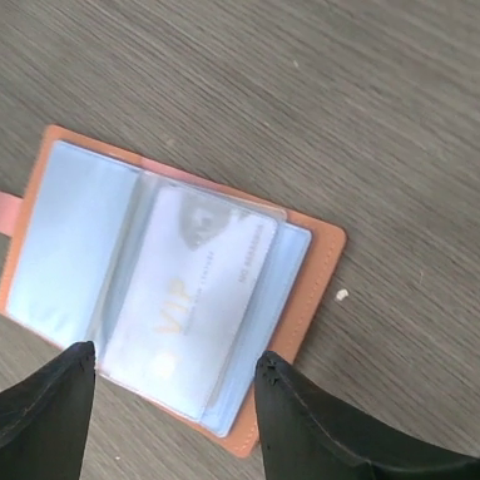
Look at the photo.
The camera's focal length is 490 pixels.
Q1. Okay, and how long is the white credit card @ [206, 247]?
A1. 9.4 centimetres

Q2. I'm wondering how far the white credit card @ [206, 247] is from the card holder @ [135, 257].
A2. 3.4 centimetres

